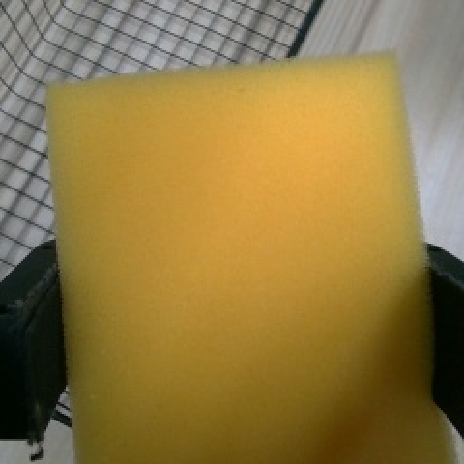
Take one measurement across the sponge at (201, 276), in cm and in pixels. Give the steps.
Actual span ≈ 6.8 cm
Edge pixels: (62, 288), (424, 257)
Apparent span = √((424 - 62)² + (288 - 257)²) = 363 px
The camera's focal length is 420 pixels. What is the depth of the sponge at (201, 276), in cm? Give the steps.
Distance = focal length · actual span / apparent span = 420 · 6.8 / 363 = 7.9 cm
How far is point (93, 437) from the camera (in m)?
0.076
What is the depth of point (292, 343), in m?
0.077
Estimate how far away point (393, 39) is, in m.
0.269
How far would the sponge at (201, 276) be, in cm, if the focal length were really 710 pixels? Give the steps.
Distance = focal length · actual span / apparent span = 710 · 6.8 / 363 = 13.3 cm
